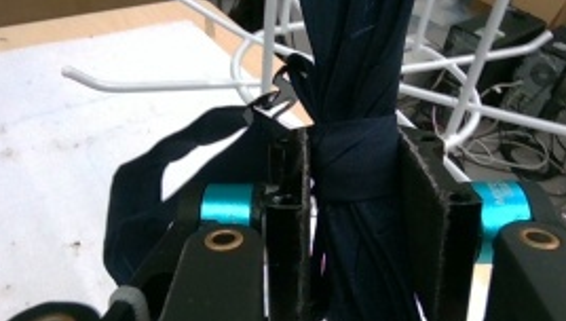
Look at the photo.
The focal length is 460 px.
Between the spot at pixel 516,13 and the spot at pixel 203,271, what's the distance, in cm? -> 182.4 centimetres.
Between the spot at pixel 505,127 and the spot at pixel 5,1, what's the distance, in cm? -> 192.7 centimetres.
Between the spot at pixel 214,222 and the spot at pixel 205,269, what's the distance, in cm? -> 1.9 centimetres.
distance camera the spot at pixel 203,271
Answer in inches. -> 2.5 inches.
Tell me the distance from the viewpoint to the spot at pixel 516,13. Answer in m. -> 1.586 metres.
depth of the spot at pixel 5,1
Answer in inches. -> 68.9 inches.
